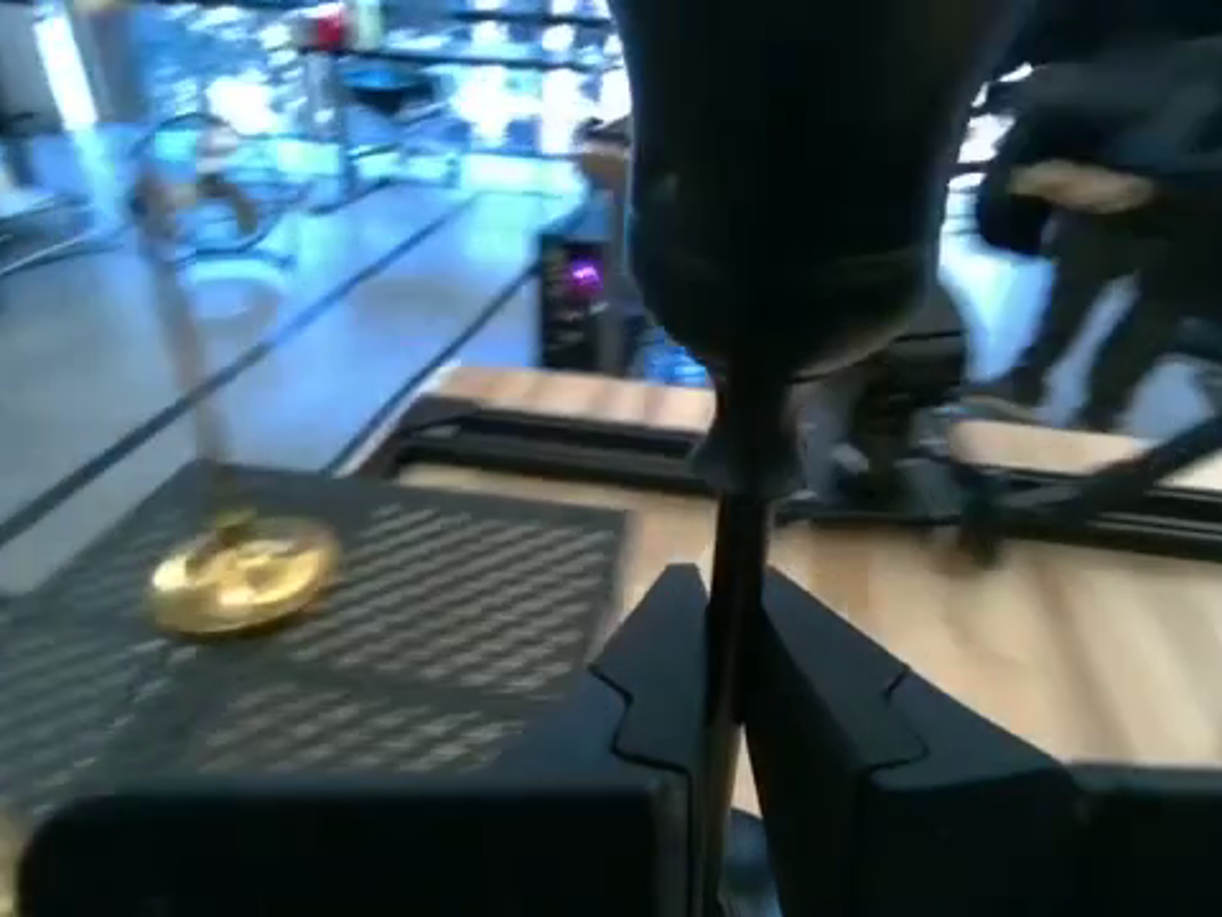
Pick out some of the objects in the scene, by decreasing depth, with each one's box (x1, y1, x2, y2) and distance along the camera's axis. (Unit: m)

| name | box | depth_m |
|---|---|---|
| gold metal base | [150, 517, 339, 639] | 0.312 |
| gold metal stand | [132, 158, 339, 639] | 0.310 |

